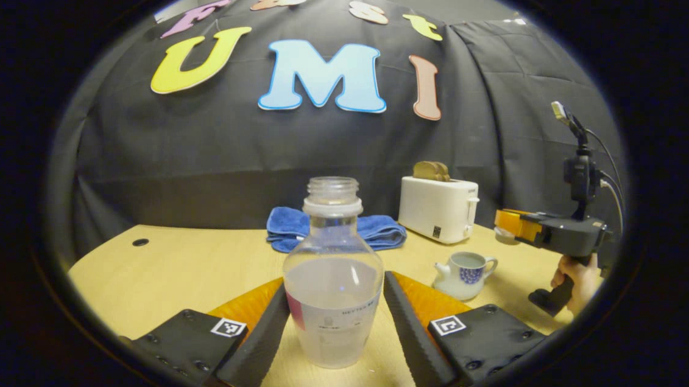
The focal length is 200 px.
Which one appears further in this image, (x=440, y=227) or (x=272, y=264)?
(x=440, y=227)

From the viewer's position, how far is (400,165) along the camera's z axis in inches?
22.92

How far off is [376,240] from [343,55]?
0.626 meters

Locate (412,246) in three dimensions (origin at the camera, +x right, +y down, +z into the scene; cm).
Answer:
(17.4, 15.3, 45.6)

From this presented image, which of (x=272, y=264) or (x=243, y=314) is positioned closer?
(x=243, y=314)

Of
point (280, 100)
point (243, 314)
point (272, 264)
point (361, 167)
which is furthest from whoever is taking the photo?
point (361, 167)

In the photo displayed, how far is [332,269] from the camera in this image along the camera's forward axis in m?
0.104

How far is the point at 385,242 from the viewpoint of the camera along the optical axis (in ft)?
1.503

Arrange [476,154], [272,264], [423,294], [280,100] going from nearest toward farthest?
[423,294] < [272,264] < [280,100] < [476,154]

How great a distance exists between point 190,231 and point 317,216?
578 mm

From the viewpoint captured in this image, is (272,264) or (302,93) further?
(302,93)

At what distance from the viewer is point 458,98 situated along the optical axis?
624 millimetres

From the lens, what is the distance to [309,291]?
10.1 cm

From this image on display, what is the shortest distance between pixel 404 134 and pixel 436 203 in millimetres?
267

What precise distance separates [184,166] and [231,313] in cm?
54.0

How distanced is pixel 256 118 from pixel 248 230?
36.0 centimetres

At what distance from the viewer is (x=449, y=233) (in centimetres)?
43.5

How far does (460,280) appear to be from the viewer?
0.219 metres

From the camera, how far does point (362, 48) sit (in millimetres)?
467

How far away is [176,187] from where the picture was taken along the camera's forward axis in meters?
0.416

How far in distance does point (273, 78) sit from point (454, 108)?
679 mm

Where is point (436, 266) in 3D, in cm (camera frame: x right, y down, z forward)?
(14.6, 13.0, 26.1)

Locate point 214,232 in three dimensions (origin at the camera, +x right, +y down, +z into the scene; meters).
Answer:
(-0.381, 0.131, 0.466)
